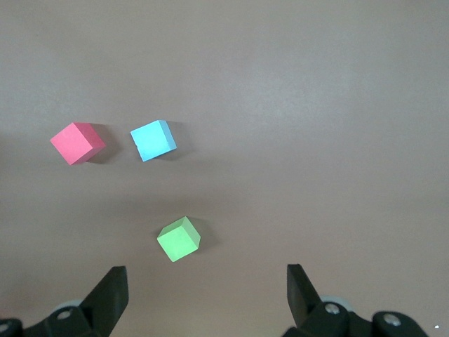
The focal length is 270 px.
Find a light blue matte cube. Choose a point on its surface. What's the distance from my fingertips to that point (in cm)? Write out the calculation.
Where the fingertips would meet: at (208, 268), depth ~ 16.4 cm
Light blue matte cube: at (153, 140), depth ~ 50.3 cm
Forward = object depth - fingertip depth = 50.3 - 16.4 = 33.9 cm
Right of the fingertips ~ -12.4 cm
Down from the fingertips ~ -11.5 cm
Distance = sqrt(forward**2 + right**2 + down**2) = sqrt(33.9**2 + (-12.4)**2 + (-11.5)**2) = 37.9 cm
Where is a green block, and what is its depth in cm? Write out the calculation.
Position in the image: (178, 239)
Opposite edges: (170, 223), (187, 253)
Apparent span = sqrt((187 - 170)**2 + (253 - 223)**2) = 34 px
Physical span ~ 7.2 cm
Depth = focal length * physical span / apparent span = 270 * 7.2 / 34 = 57.2 cm
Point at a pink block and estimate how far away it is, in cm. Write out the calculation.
Position in the image: (78, 142)
Opposite edges: (61, 155), (94, 130)
Apparent span = sqrt((94 - 61)**2 + (155 - 130)**2) = 41 px
Physical span ~ 7.7 cm
Depth = focal length * physical span / apparent span = 270 * 7.7 / 41 = 50.7 cm
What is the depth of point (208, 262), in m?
0.60
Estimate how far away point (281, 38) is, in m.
0.53
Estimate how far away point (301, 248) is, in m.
0.59
